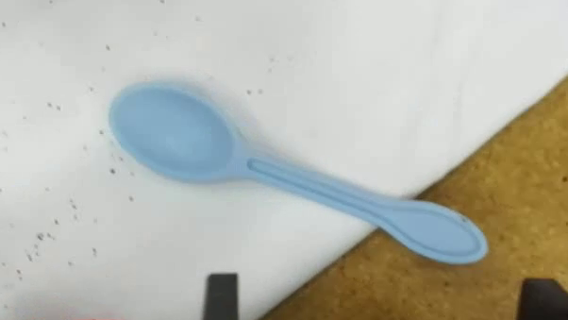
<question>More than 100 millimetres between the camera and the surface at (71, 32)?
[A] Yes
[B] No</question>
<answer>[A] Yes</answer>
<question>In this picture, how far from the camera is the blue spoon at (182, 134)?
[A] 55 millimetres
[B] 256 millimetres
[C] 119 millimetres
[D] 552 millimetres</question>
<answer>[B] 256 millimetres</answer>
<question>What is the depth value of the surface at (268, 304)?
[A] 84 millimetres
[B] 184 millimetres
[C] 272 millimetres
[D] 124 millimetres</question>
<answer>[C] 272 millimetres</answer>
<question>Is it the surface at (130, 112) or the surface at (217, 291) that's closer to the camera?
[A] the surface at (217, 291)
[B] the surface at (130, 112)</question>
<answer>[A] the surface at (217, 291)</answer>
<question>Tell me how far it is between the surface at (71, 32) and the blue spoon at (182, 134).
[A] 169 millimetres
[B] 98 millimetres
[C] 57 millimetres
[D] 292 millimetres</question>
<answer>[C] 57 millimetres</answer>
